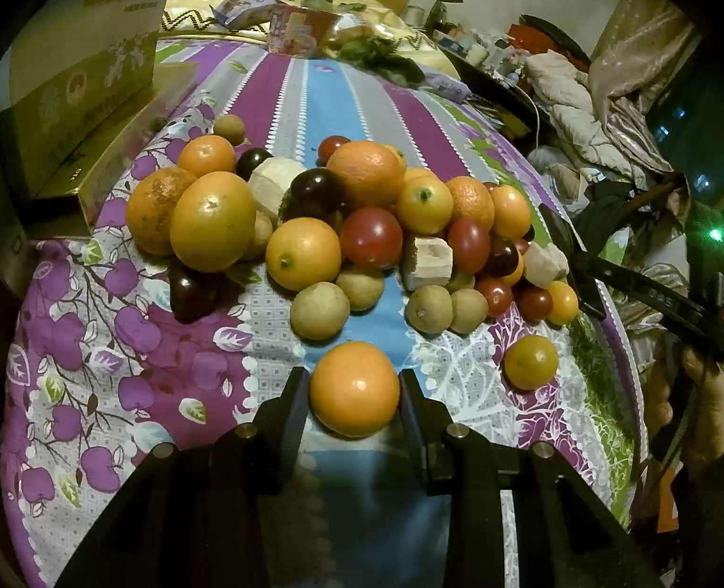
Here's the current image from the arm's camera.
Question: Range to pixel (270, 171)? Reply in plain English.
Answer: Pixel (270, 171) sits about 13.3 cm away.

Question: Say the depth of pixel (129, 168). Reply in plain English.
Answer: 11.2 cm.

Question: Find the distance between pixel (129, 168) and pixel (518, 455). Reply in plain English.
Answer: It comes to 21.9 cm.

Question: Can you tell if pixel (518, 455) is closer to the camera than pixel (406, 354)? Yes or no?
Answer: Yes.

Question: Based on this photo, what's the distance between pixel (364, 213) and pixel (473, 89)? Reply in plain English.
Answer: Close to 129.8 cm.

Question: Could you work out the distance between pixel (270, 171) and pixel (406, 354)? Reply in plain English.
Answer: About 11.6 cm.

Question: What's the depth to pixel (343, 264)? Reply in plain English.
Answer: It's about 13.7 cm away.

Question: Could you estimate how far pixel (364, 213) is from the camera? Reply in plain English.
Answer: The camera is 12.7 cm from pixel (364, 213).

